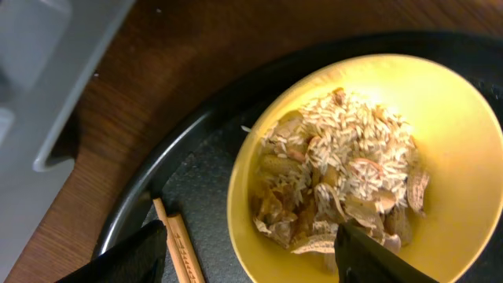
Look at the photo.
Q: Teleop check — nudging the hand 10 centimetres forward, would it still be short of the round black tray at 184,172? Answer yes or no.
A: No
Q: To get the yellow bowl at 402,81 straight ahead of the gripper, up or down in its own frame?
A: Up
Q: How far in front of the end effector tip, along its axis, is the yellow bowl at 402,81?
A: ~43 millimetres
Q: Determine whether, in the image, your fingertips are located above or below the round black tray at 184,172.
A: Below
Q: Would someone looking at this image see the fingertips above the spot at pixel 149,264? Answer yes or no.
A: Yes
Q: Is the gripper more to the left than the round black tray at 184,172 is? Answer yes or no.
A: No
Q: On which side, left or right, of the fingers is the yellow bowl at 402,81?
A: Right
